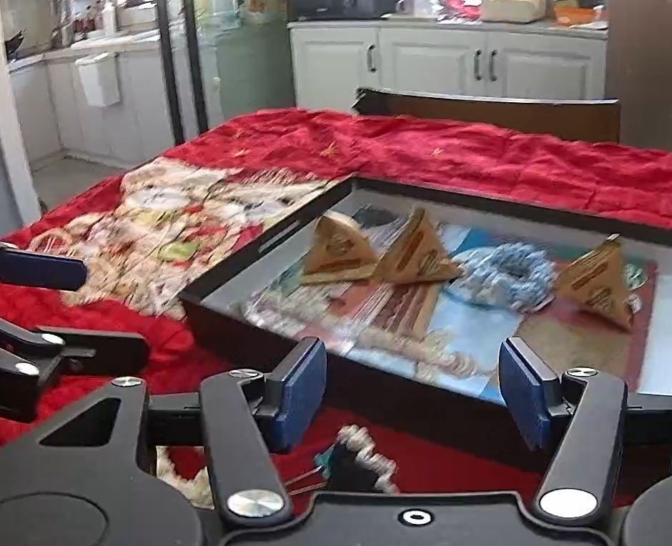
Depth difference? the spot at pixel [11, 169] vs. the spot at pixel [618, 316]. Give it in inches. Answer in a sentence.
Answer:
The spot at pixel [11, 169] is more remote from the camera than the spot at pixel [618, 316] by 42.0 in.
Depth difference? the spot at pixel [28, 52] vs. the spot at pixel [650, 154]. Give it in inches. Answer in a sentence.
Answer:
The spot at pixel [28, 52] is more remote from the camera than the spot at pixel [650, 154] by 110.5 in.
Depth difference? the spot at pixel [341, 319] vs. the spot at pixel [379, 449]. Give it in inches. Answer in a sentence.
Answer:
The spot at pixel [341, 319] is more remote from the camera than the spot at pixel [379, 449] by 3.5 in.
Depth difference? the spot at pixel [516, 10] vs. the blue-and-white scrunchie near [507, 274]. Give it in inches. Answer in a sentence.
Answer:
The spot at pixel [516, 10] is more remote from the camera than the blue-and-white scrunchie near [507, 274] by 51.9 in.
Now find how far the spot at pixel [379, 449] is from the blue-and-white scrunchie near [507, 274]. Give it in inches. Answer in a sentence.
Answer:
Taking depth into account, the blue-and-white scrunchie near [507, 274] and the spot at pixel [379, 449] are 6.7 in apart.
